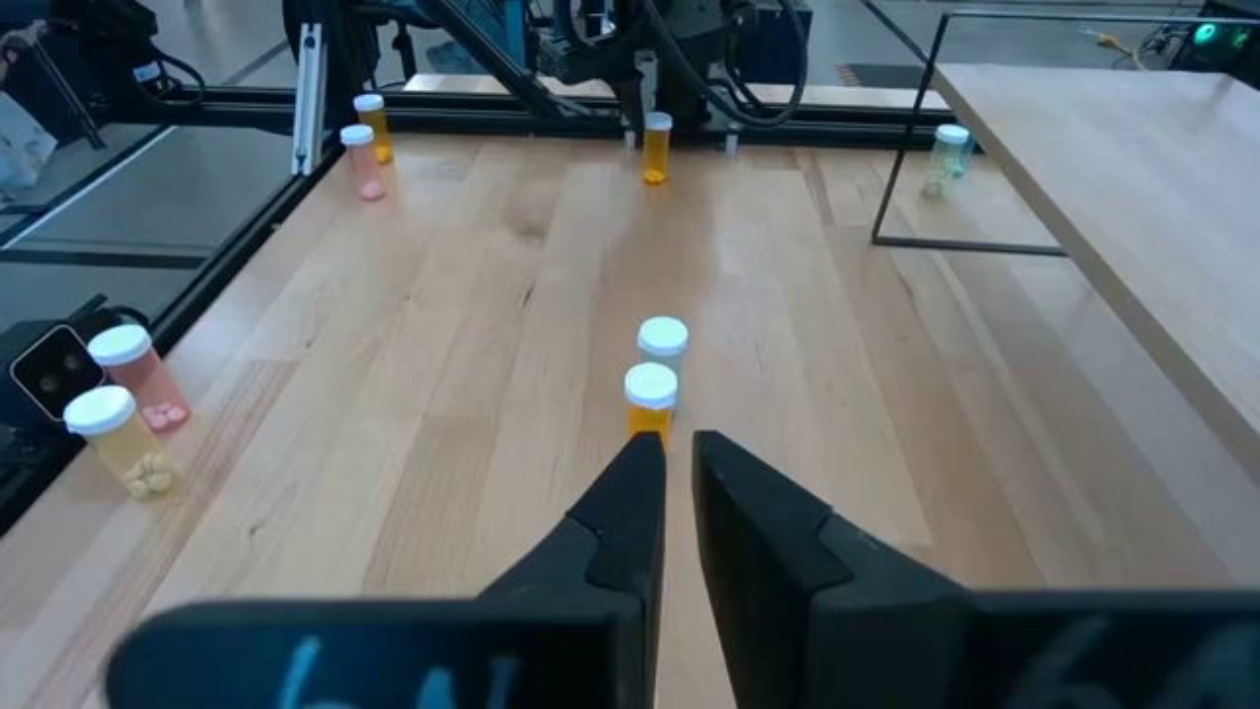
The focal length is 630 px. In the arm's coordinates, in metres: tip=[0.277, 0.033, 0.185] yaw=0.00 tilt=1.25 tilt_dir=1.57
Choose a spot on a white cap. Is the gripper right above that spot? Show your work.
White cap: pixel (103, 406)
Spot straight below the gripper: below the image
Gap right in the image ≈ -0.263 m
Gap up in the image ≈ 0.143 m
Image right, in the arm's axes = (cos(yaw), sin(yaw)) = (cos(0.00), sin(0.00)) = (1.000, 0.000)
Image up, in the arm's axes = (-sin(yaw), cos(yaw)) = (0.000, 1.000)
Move = gap right × image right + gap up × image up = -0.263 × (1.000, 0.000) + 0.143 × (0.000, 1.000) = (-0.263, 0.143) m
New position = tip + move = (0.277, 0.033) + (-0.263, 0.143) = (0.014, 0.176) m
Distance to move = √((-0.263)² + 0.143²) = 0.299 m
Lined up (within 0.02 m)? 0.299 ≥ 0.02, so no
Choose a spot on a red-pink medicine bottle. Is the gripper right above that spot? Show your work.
Red-pink medicine bottle: pixel (121, 347)
Spot straight below the gripper: below the image
Gap right in the image ≈ -0.282 m
Gap up in the image ≈ 0.187 m
Image right, in the arm's axes = (cos(yaw), sin(yaw)) = (cos(0.00), sin(0.00)) = (1.000, 0.000)
Image up, in the arm's axes = (-sin(yaw), cos(yaw)) = (0.000, 1.000)
Move = gap right × image right + gap up × image up = -0.282 × (1.000, 0.000) + 0.187 × (0.000, 1.000) = (-0.282, 0.187) m
New position = tip + move = (0.277, 0.033) + (-0.282, 0.187) = (-0.005, 0.220) m
Distance to move = √((-0.282)² + 0.187²) = 0.338 m
Lined up (within 0.02 m)? 0.338 ≥ 0.02, so no
